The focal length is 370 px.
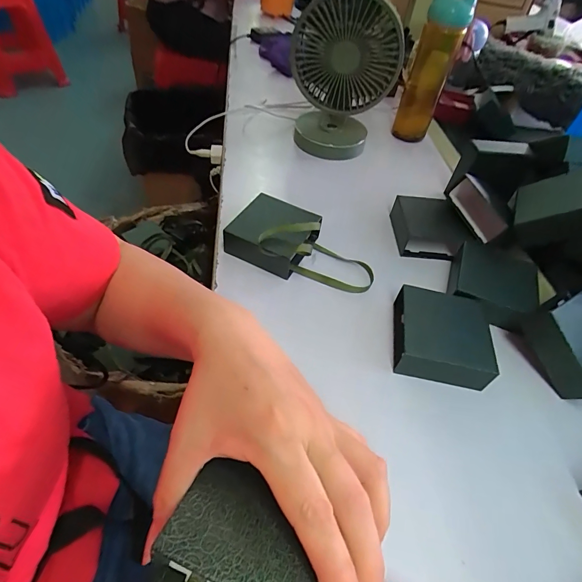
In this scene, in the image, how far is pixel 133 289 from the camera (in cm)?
30.2

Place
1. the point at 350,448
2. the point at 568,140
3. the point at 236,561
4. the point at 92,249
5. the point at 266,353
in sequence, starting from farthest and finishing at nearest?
the point at 568,140, the point at 92,249, the point at 266,353, the point at 350,448, the point at 236,561

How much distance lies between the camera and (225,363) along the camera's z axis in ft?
0.727

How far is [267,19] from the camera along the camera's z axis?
3.315ft

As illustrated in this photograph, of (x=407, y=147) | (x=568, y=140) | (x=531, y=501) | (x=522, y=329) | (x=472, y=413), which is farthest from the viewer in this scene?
(x=407, y=147)

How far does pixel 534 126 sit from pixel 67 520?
1.052 meters

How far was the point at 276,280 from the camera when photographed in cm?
44.9

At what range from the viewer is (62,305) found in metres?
0.284

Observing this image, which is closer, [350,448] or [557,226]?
[350,448]

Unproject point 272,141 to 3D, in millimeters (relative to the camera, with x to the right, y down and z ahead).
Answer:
(-33, -269, 674)

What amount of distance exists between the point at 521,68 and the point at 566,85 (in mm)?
102

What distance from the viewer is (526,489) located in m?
0.327

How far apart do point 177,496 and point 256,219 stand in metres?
0.323

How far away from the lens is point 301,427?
19.7cm

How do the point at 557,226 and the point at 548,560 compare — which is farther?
the point at 557,226

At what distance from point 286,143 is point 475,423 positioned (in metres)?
0.516

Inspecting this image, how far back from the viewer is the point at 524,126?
83.3 cm

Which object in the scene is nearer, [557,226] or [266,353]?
[266,353]

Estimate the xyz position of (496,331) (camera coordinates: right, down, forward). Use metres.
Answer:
(0.235, 0.047, 0.428)

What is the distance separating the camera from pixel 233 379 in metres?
0.212

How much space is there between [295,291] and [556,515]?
0.318 metres

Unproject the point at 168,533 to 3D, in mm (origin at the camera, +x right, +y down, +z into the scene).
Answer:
(-57, 114, 175)

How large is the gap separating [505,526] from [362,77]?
60.7 cm
